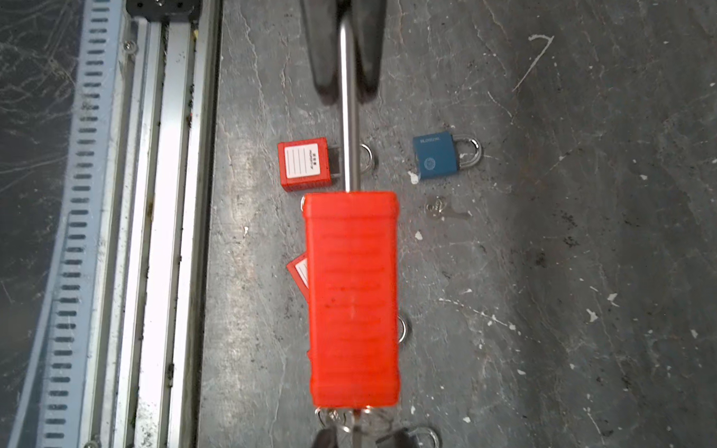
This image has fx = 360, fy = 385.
Work out how far the spot at x=418, y=68 is from the camera's viewpoint. [centimetres]
Answer:
36.1 cm
From the camera's point of view, is the spot at x=61, y=411 or the spot at x=84, y=112 farther away?
Answer:
the spot at x=84, y=112
Give me the direct distance from the spot at x=685, y=419 to the spot at x=418, y=68. [centimetres]
Answer:
38.2 cm
Distance, the spot at x=443, y=191 to the spot at x=647, y=164 in centimetres?
Answer:
19.6 cm
What distance separates the spot at x=605, y=229 from the spot at x=61, y=411 in centimetres?
Answer:
51.2 cm
